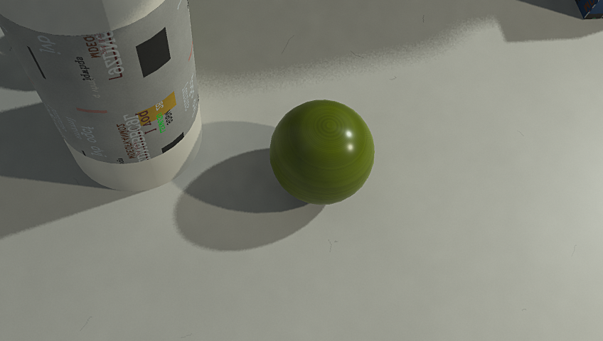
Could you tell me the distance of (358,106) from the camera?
0.413m

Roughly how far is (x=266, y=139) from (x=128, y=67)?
151mm

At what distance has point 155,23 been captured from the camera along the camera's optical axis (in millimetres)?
243

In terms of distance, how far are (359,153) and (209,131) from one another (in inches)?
4.66

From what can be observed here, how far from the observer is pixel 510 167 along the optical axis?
1.322 feet

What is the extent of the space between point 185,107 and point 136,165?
48 mm

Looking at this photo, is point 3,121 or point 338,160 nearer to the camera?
point 338,160

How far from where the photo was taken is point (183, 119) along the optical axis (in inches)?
12.82

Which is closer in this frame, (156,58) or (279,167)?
(156,58)

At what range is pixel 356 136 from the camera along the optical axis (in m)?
0.328

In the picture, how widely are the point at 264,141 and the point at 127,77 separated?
0.145m

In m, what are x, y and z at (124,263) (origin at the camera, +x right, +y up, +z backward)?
(-0.110, -0.057, -0.343)

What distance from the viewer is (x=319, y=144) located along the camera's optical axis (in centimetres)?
32.1

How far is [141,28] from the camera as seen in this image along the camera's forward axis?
23.8cm

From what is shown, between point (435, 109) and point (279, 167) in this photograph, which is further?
point (435, 109)

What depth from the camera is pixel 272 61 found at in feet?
1.388

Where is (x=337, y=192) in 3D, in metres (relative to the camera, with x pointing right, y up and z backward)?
(0.022, -0.013, -0.333)
